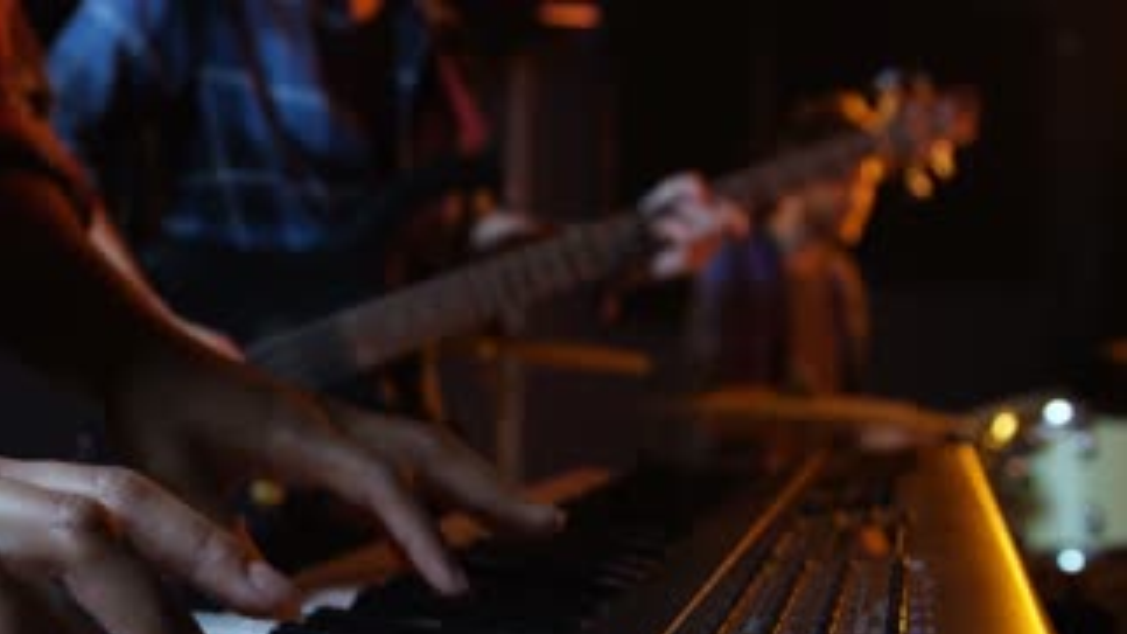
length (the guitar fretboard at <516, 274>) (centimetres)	58
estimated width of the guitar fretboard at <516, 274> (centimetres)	5
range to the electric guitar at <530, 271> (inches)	93
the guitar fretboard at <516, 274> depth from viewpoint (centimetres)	235
